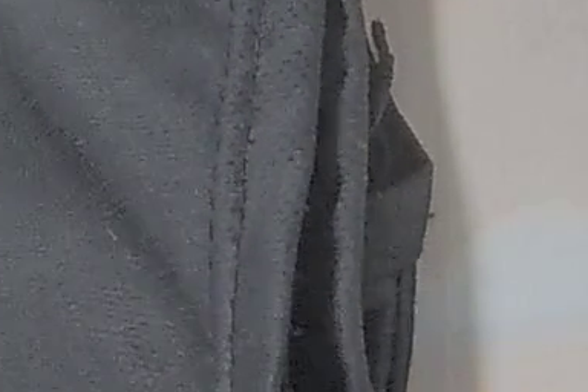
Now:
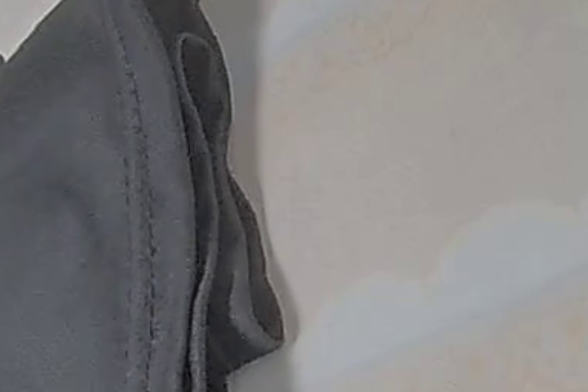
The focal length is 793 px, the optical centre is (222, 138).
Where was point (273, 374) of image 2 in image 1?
out of view
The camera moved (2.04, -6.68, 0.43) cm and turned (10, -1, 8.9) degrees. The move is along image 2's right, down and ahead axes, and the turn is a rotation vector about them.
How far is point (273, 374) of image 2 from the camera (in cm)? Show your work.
In image 1: out of view, so can't triangulate
Depth by eye ≈ 14.5 cm
